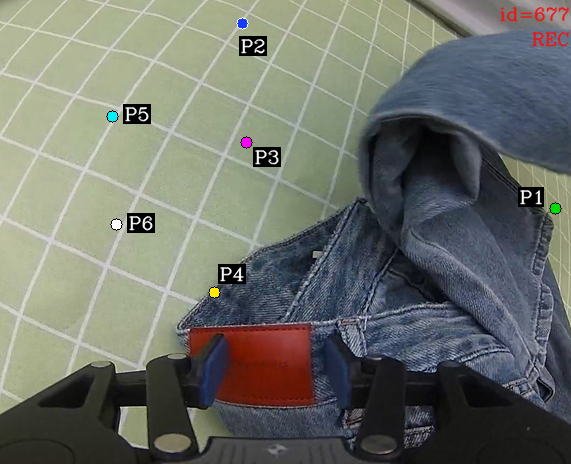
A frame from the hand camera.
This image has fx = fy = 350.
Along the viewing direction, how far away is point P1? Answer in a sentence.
From the viewpoint of this photo, point P1 is 0.383 m away.

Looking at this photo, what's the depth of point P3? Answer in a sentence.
The z-distance from the camera to point P3 is 0.230 m.

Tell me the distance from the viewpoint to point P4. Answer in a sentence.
From where the picture was taken, point P4 is about 0.190 m away.

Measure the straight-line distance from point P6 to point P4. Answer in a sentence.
Point P6 and point P4 are 0.070 m apart.

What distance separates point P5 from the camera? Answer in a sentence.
The distance between the lens and point P5 is 0.200 m.

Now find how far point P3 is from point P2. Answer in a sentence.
A straight line from point P2 to point P3 would be 0.120 m long.

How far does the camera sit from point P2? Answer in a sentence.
The depth at point P2 is 0.256 m.

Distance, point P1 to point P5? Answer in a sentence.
Between point P1 and point P5, the distance is 0.524 m.

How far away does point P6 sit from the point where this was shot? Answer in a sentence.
Looking through the camera, point P6 is about 0.187 m away.

